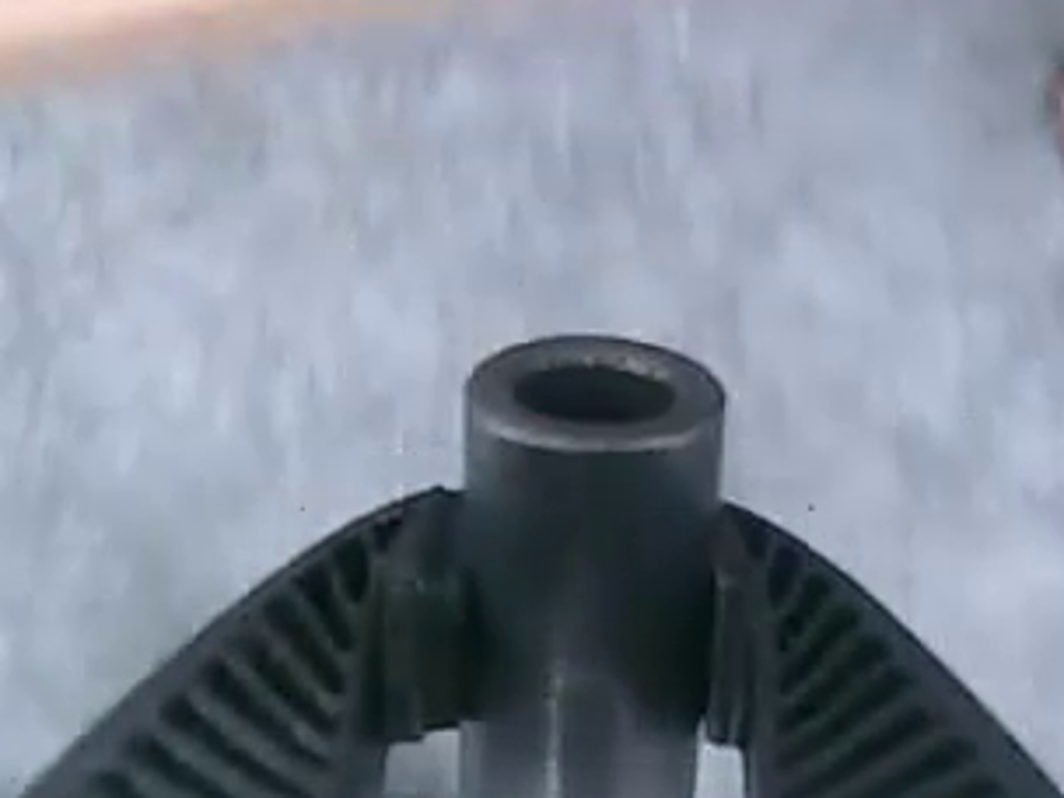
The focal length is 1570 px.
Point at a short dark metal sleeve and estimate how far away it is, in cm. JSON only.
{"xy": [596, 435], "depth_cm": 11.5}
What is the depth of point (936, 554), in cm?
23.4
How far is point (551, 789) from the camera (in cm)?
12.3
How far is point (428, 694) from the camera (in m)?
0.12
